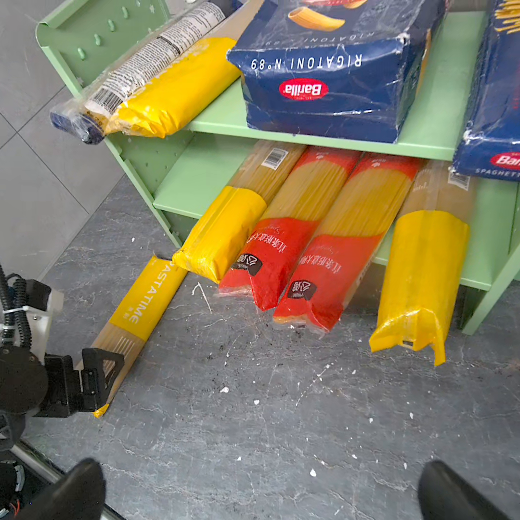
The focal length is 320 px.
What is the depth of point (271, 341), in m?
0.502
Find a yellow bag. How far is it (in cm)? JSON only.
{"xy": [432, 225], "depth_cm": 35.1}
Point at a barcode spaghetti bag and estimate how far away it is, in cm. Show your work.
Position in the image: (265, 263)
Endpoints: (266, 210), (311, 236)
Size in the image = √((311 - 266)² + (236 - 210)²) = 52 px
Physical size ≈ 6.6 cm
Depth = focal length × physical size / size in the image = 320 × 6.6 / 52 = 40.6 cm
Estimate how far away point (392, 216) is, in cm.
38.2
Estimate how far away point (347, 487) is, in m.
0.392
